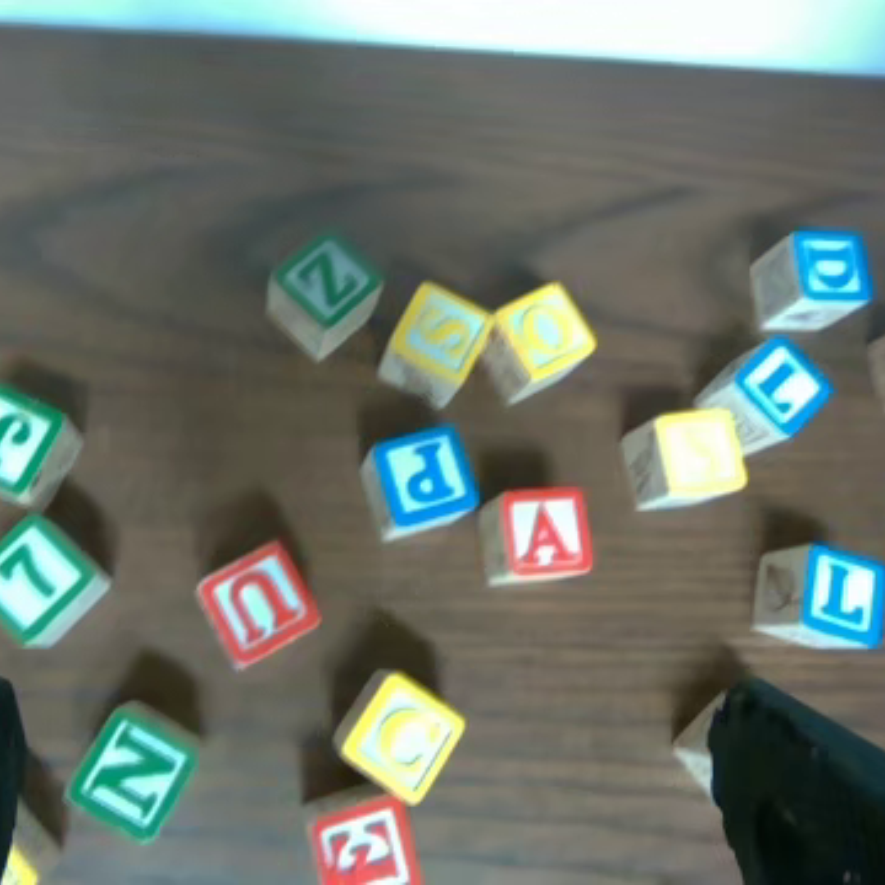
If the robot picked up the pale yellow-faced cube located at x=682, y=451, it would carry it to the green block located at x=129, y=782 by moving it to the left in the frame.
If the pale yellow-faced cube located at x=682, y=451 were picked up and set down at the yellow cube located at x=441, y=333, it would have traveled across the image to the left.
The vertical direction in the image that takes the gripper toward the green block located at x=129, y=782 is down.
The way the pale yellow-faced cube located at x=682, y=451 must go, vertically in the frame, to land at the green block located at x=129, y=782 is down.
